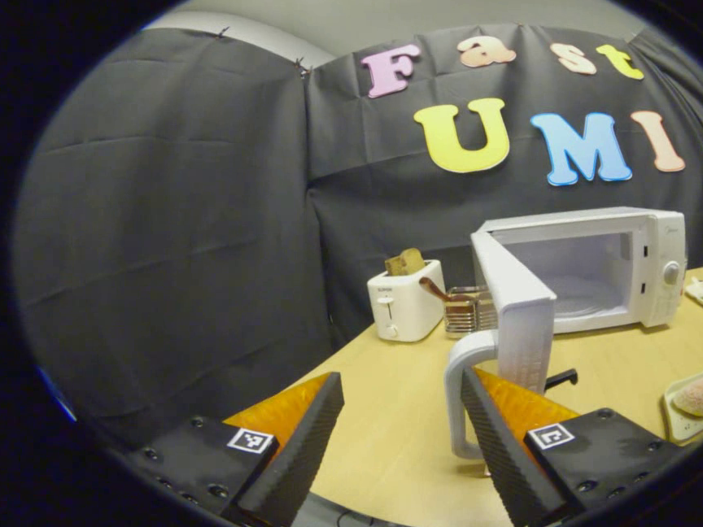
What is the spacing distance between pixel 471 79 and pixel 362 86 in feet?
1.580

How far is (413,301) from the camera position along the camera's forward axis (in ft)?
1.811

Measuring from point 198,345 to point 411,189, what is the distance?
92.9cm

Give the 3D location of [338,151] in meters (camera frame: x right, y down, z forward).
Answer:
(-0.070, -0.511, 0.967)

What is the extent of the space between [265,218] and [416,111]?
2.384 feet

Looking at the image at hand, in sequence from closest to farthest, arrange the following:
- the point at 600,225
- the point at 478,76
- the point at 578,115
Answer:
the point at 600,225
the point at 578,115
the point at 478,76

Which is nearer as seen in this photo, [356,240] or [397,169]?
[397,169]

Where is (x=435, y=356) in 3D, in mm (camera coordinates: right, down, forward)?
(170, 225, 494)

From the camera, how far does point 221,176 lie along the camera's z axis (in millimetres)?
742

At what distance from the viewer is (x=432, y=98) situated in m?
0.790

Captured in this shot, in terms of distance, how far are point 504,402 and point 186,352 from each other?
84.9cm

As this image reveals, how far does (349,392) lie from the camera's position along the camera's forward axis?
43.7 cm

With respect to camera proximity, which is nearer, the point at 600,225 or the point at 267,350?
the point at 600,225

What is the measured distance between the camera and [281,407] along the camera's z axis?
10.5 centimetres

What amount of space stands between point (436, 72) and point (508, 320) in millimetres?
1168

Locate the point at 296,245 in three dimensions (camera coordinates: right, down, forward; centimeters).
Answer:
(-20.5, -7.5, 94.6)

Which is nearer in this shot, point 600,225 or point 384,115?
point 600,225

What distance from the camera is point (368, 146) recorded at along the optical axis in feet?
3.008

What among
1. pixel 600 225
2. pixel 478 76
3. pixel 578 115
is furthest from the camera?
pixel 478 76

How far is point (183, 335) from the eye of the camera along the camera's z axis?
65.0 centimetres

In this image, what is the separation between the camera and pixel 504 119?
0.672m

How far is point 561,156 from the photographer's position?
59.8cm

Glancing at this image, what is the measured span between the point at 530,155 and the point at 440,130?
0.340 m
